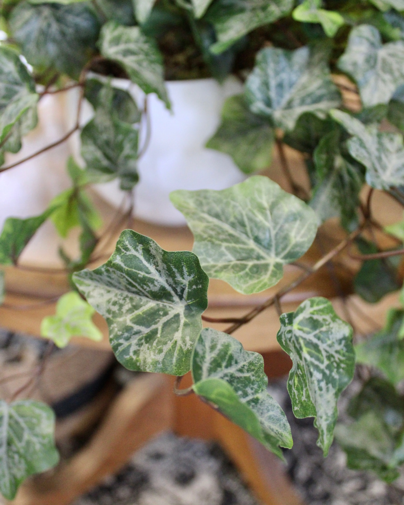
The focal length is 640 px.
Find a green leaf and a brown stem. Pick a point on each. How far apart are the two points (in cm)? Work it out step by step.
Green leaf: at (317, 363), depth: about 27.2 cm
Brown stem: at (295, 283), depth: about 31.0 cm
Gap in the image plane: about 3.3 cm
Depth gap = 31.0 - 27.2 = 3.8 cm
Straight-line distance = sqrt(gap in the image plane^2 + depth gap^2) = sqrt(3.3^2 + 3.8^2) = 5.0 cm
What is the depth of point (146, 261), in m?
0.26
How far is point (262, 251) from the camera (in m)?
0.29
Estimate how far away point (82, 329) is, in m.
0.35
